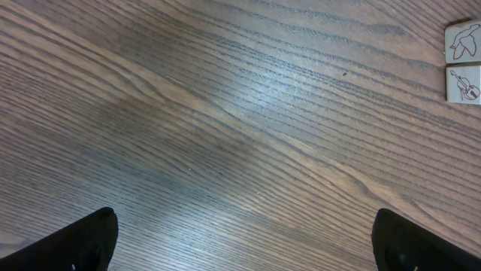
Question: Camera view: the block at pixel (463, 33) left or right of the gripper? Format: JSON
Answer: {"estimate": "right"}

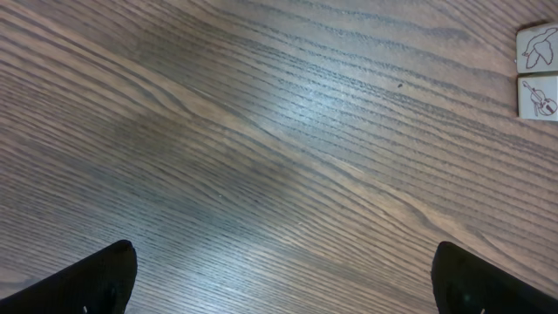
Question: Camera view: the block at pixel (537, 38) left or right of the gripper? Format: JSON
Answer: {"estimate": "right"}

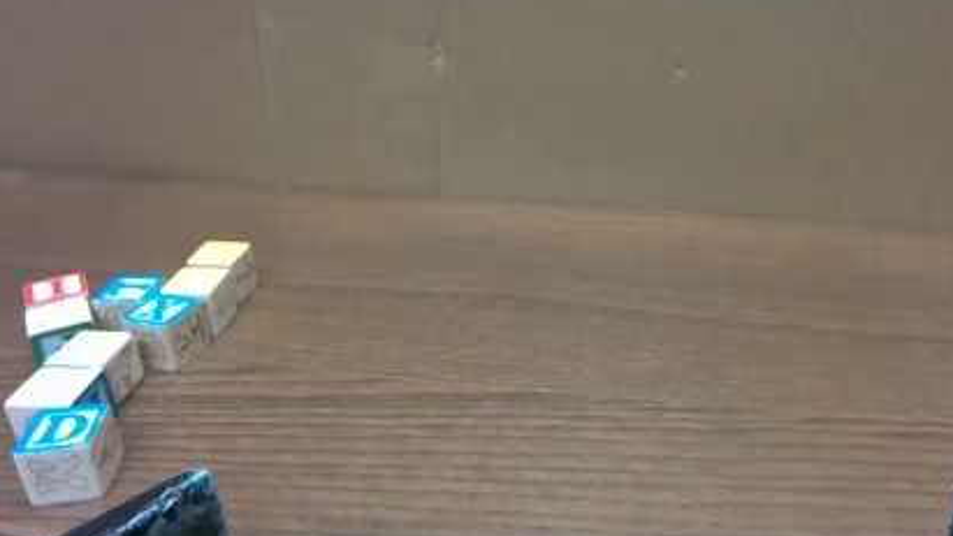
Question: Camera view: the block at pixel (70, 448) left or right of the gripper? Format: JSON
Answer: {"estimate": "left"}

